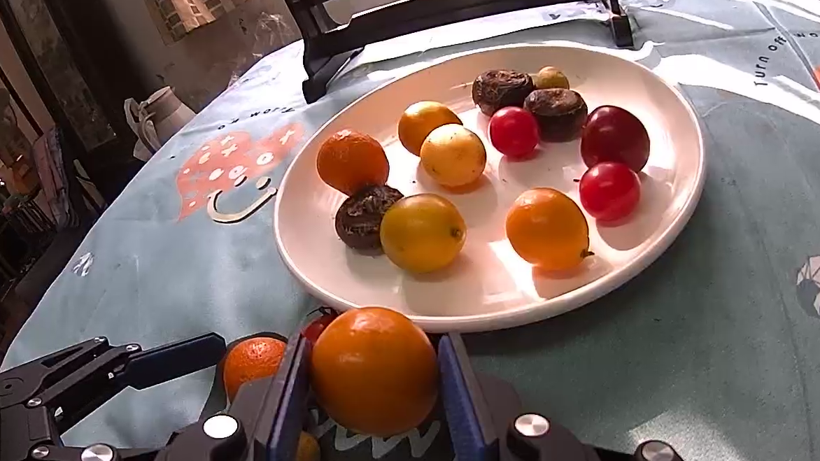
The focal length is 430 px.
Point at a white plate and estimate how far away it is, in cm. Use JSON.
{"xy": [490, 289], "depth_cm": 19.0}
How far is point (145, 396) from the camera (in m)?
0.234
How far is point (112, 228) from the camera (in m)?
0.423
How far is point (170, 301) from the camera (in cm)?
29.4
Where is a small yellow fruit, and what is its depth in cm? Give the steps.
Pixel: (455, 157)
Edges: (431, 132), (478, 179)
Size in pixels = sqrt((478 - 431)^2 + (179 - 132)^2) = 66 px
True size ≈ 3.7 cm
Depth = focal length * true size / size in pixels = 430 * 3.7 / 66 = 24.1 cm
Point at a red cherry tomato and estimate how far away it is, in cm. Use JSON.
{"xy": [611, 185], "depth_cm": 17.6}
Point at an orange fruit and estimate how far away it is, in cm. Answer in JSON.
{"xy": [373, 368], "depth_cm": 11.0}
